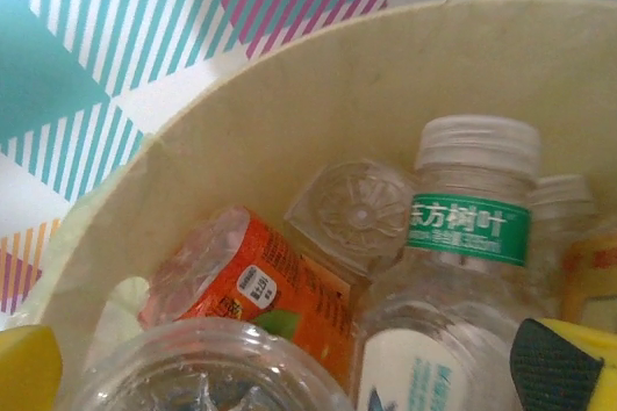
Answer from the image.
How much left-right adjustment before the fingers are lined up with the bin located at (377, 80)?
It comes to 4.1 centimeters right.

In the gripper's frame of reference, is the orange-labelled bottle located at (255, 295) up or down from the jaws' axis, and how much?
You'd move 3.6 centimeters down.

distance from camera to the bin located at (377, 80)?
19.8 centimeters from the camera.

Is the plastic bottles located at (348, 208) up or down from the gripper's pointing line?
Move down.

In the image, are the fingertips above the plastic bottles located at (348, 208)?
No.

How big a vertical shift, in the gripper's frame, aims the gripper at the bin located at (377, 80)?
It's 2.2 centimeters up.

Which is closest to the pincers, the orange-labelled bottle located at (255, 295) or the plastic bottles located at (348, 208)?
Closer one's the orange-labelled bottle.

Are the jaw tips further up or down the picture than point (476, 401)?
In the picture, the jaw tips appear further up.

